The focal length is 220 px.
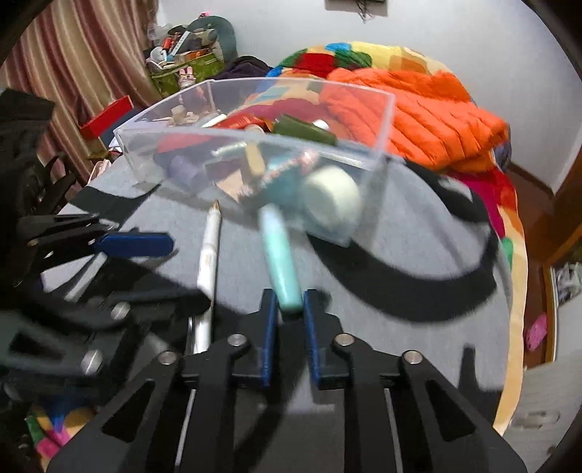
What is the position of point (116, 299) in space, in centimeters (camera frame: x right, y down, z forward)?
(-7.2, 2.5, 7.4)

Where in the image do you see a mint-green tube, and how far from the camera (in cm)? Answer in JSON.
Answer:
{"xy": [279, 255], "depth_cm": 13.0}

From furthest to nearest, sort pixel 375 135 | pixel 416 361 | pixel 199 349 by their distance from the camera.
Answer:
pixel 375 135 → pixel 199 349 → pixel 416 361

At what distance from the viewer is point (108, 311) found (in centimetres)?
6.6

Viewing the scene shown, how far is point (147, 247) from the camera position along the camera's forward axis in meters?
0.137

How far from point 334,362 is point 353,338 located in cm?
1.2

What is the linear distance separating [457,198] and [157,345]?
26.3 centimetres

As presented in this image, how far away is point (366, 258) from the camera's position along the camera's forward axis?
0.150 meters

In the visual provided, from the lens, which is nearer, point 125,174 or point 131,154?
point 131,154

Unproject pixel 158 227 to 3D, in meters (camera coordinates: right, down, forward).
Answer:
(-0.113, -0.012, 0.176)

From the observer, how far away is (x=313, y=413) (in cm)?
9.2

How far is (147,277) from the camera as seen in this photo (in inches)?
5.71

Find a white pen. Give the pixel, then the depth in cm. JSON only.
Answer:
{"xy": [209, 251], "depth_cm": 14.8}

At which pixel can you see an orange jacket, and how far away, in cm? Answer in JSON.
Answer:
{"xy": [429, 109], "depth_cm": 33.3}

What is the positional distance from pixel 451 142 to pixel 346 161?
14.58 inches

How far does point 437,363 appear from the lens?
9.9cm

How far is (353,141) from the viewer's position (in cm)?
23.9

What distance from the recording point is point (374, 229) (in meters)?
0.165

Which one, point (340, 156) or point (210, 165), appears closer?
point (340, 156)

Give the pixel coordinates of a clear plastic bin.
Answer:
(364, 153)
